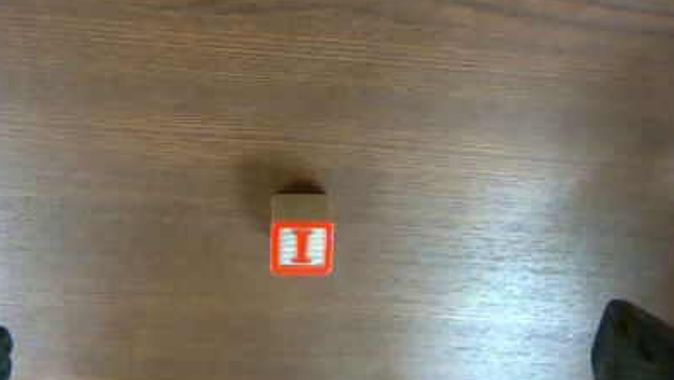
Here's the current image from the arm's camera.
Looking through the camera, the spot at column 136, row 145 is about 10.8 inches away.
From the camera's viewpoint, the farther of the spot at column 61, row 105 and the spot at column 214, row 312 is the spot at column 214, row 312.
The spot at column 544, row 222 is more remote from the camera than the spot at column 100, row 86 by 2.3 inches.
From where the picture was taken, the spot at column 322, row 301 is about 12.9 inches away.
